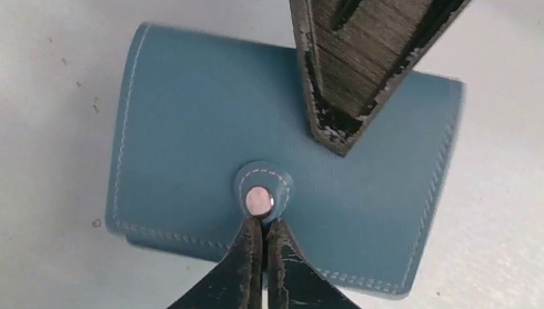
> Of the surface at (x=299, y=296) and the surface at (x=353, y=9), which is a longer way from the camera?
surface at (x=353, y=9)
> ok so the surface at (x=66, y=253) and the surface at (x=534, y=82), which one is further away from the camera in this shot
surface at (x=534, y=82)
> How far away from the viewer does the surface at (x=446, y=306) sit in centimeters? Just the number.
21.1
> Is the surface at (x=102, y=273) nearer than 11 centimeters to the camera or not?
no
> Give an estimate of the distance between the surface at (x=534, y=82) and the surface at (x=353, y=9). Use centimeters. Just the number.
17.1
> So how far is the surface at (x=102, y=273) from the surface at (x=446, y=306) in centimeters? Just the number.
15.4
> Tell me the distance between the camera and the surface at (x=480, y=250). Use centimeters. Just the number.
21.9
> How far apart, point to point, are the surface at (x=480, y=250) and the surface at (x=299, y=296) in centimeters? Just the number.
16.3
